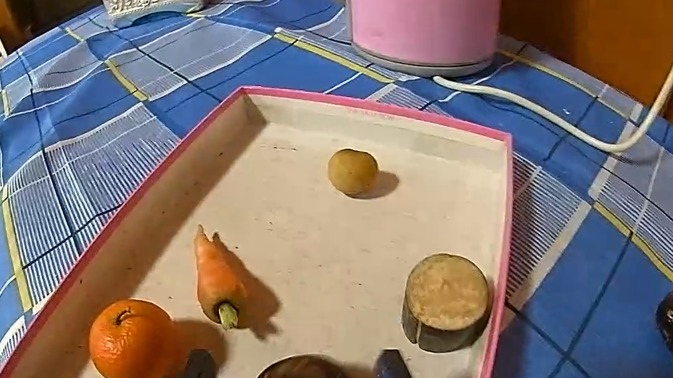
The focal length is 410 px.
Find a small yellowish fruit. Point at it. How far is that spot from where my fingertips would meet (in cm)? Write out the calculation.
Where the fingertips would meet: pixel (298, 361), depth ≈ 12.9 cm
Small yellowish fruit: pixel (352, 172), depth ≈ 21.3 cm
Ahead = object depth − fingertip depth = 21.3 − 12.9 = 8.4 cm
Right of the fingertips ≈ 2.9 cm
Down from the fingertips ≈ -7.7 cm
Total distance = √(ahead² + right² + down²) = √(8.4² + 2.9² + (-7.7)²) = 11.8 cm
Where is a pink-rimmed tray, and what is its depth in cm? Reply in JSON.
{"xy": [500, 251], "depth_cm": 16.4}
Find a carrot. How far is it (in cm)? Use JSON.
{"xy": [219, 280], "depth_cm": 17.6}
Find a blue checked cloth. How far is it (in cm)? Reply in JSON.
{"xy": [601, 317], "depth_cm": 16.5}
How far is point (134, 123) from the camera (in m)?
0.322
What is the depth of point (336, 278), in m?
0.194
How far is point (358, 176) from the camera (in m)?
0.214
